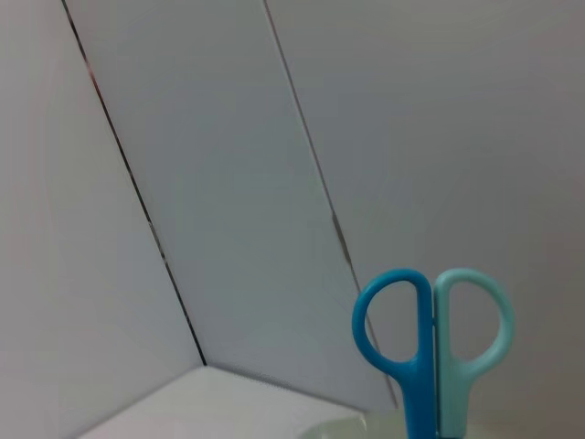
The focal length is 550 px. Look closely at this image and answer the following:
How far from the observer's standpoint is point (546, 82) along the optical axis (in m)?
0.30

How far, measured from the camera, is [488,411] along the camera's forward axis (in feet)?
1.40

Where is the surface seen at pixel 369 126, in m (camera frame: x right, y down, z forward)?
(0.053, -0.070, 0.411)

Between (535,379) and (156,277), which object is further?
(156,277)

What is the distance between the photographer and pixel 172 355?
810 mm

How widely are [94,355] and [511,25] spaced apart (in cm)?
65.5

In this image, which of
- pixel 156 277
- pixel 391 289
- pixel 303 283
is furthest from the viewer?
pixel 156 277

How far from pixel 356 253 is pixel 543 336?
0.535ft

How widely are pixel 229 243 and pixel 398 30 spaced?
345mm

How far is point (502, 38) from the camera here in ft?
1.03

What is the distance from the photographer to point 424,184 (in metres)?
0.39

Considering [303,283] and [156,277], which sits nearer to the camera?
[303,283]

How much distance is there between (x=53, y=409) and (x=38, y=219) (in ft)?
0.80

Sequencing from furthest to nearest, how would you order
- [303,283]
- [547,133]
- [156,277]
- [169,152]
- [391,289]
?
[156,277]
[169,152]
[303,283]
[391,289]
[547,133]

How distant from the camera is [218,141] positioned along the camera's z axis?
57.6 cm

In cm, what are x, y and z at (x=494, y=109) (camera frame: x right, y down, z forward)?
(11.6, -6.7, 33.3)

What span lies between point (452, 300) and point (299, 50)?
22.6 centimetres

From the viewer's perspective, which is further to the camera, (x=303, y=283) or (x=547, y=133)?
(x=303, y=283)

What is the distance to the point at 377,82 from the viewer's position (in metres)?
0.39

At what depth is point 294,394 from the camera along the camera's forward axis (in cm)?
63.8

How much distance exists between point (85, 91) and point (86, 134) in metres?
0.06

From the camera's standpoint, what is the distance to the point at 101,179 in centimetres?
76.4

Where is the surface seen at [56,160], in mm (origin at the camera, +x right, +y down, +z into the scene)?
(-318, -79, 732)
